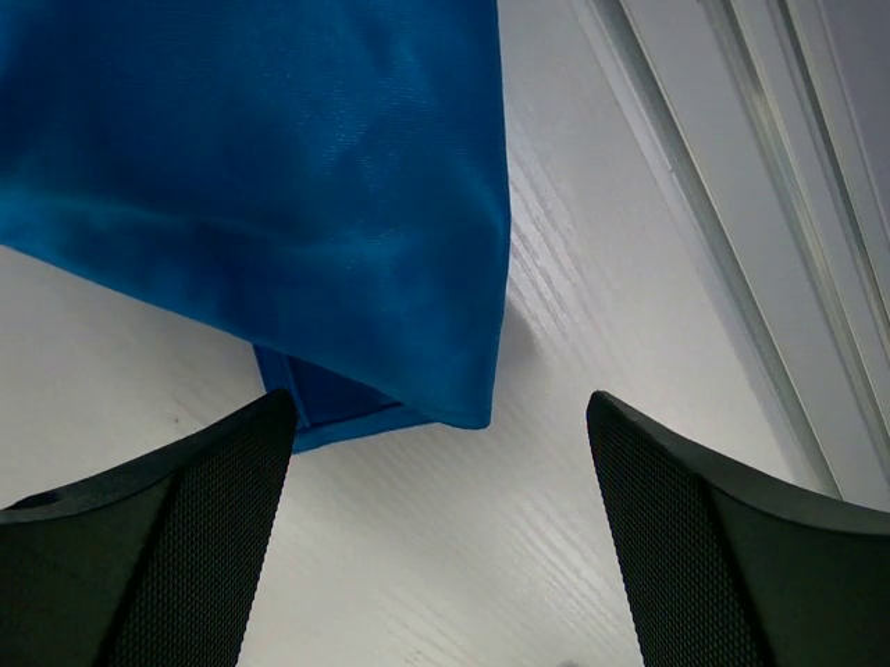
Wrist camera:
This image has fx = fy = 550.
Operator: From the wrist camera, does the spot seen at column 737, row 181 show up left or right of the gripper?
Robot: Right
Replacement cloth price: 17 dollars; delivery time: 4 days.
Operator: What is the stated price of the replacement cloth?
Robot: The stated price of the replacement cloth is 17 dollars.
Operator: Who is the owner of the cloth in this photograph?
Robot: The photo cannot tell.
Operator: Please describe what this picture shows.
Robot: The picture shows a folded blue cloth lying on a pale surface beside long, light-coloured rails, with two dark, textured gripper fingers at the lower corners.
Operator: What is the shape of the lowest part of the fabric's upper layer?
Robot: It narrows to a blunt, slightly rounded corner.
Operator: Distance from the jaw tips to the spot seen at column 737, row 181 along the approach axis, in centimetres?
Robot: 6.2 cm
